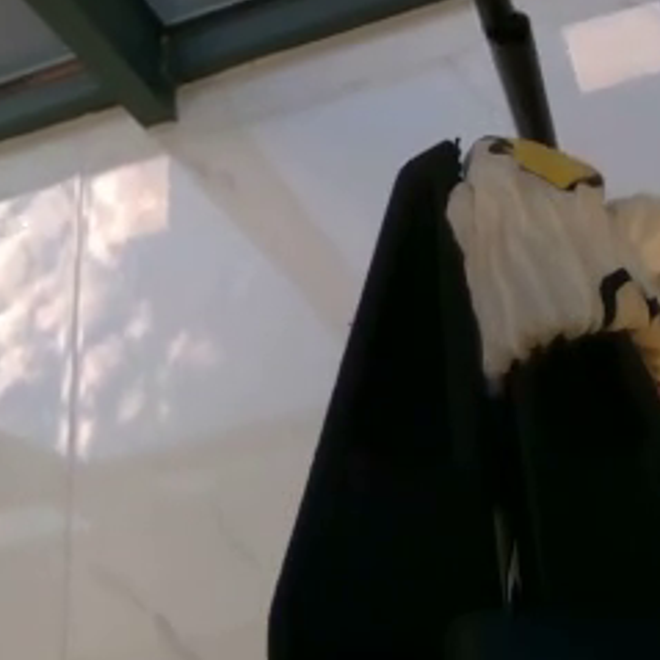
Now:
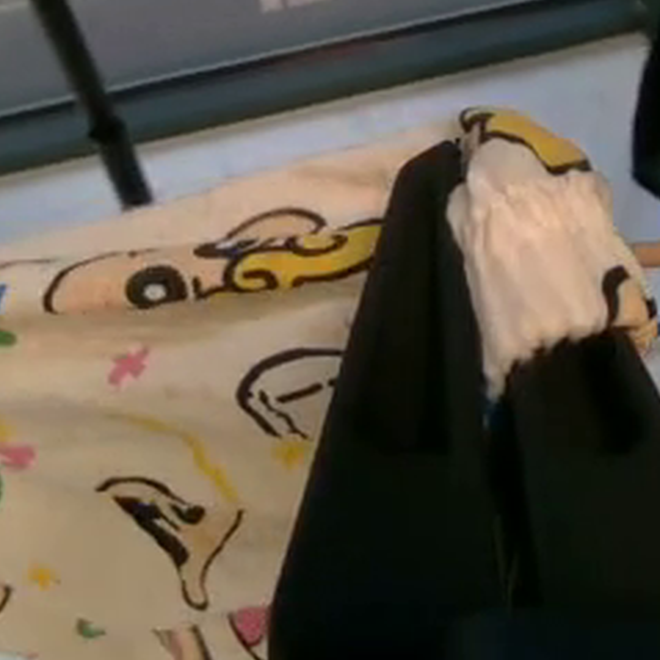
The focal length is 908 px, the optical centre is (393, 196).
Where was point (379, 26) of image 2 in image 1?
out of view
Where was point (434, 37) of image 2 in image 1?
out of view
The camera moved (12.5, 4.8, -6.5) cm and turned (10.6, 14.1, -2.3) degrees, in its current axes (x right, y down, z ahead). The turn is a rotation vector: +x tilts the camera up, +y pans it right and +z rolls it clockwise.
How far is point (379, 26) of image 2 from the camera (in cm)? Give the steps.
Same point in image 1: out of view, so can't triangulate
Estimated depth ~ 161.9 cm
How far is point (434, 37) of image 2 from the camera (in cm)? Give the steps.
Same point in image 1: out of view, so can't triangulate
Estimated depth ~ 162.7 cm
